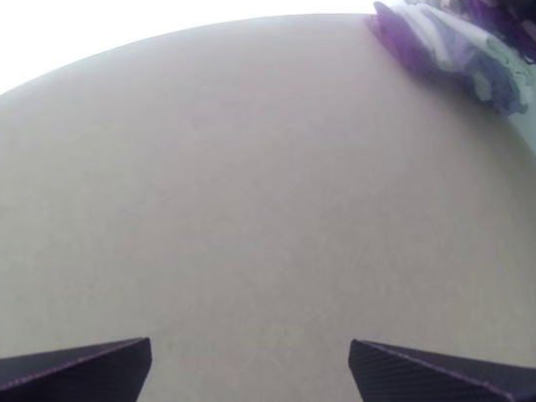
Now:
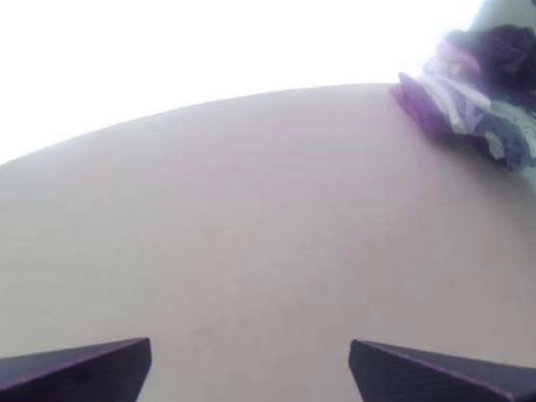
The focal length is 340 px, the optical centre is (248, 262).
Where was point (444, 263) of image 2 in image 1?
[438, 221]
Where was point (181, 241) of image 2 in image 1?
[125, 217]
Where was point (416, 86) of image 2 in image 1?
[395, 17]
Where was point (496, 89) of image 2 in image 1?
[491, 26]
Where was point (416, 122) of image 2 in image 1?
[396, 57]
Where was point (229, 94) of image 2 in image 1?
[178, 28]
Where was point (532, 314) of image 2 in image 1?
[527, 274]
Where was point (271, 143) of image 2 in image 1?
[232, 83]
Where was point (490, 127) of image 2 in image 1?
[480, 66]
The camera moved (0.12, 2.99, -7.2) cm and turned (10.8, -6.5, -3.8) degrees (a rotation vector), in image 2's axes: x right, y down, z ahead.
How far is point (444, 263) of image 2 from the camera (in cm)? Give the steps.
Match in image 1: (438, 221)
Lens distortion: too large to triangulate
Depth by eye ≈ 38.9 cm
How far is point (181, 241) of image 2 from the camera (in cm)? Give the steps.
Match in image 1: (125, 217)
Lens distortion: too large to triangulate
Depth by eye ≈ 33.8 cm
